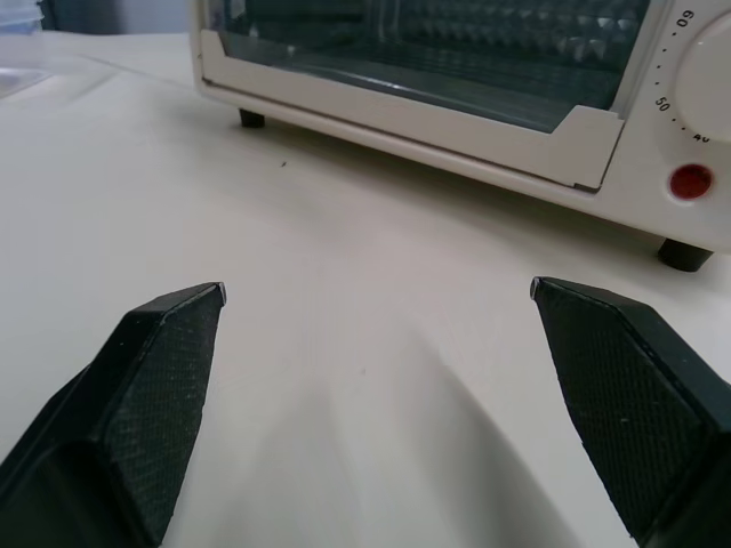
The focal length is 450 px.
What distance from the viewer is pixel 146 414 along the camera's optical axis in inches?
2.59

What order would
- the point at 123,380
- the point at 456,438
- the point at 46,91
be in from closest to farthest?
the point at 123,380 → the point at 456,438 → the point at 46,91

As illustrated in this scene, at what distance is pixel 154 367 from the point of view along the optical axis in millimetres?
69

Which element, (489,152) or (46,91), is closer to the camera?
(489,152)

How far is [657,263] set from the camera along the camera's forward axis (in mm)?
206

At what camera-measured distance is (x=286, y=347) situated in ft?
0.483

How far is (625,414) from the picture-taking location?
0.070 m

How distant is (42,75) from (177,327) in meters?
0.467

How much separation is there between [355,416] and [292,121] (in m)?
0.197

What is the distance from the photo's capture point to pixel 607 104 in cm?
18.1

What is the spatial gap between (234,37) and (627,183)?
24.4 cm

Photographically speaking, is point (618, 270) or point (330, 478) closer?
point (330, 478)

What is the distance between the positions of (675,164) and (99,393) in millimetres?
199

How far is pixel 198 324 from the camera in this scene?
0.287 ft

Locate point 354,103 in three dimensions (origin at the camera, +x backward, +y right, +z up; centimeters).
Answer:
(-24.2, -0.3, 9.1)

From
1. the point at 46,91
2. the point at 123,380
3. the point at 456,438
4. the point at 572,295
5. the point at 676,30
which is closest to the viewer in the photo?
the point at 123,380

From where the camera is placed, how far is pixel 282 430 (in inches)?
4.76

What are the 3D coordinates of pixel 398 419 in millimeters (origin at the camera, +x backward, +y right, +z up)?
(-125, 11, -41)

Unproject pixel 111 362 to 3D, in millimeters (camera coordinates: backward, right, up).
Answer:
(-65, -36, -13)

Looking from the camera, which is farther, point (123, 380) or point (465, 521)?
point (465, 521)

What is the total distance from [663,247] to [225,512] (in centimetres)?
21.1

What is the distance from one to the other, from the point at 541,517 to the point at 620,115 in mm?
154

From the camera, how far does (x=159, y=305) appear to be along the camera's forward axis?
0.080 meters
